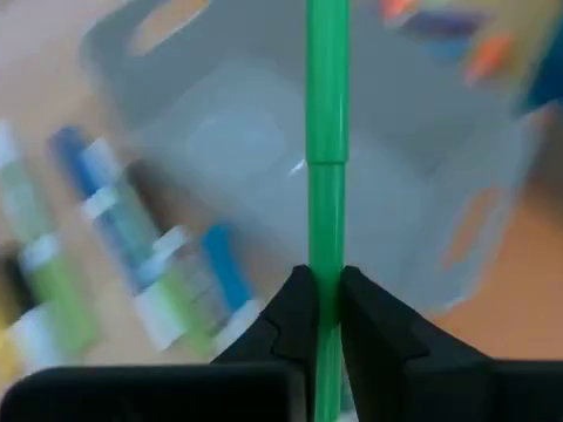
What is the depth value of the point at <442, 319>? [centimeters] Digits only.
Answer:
22.1
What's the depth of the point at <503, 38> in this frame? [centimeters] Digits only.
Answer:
32.6
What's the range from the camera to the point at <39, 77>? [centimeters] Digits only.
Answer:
23.1
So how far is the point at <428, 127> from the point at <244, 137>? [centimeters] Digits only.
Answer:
11.6
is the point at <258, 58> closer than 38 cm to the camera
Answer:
Yep.
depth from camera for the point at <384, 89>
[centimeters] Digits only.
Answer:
23.8
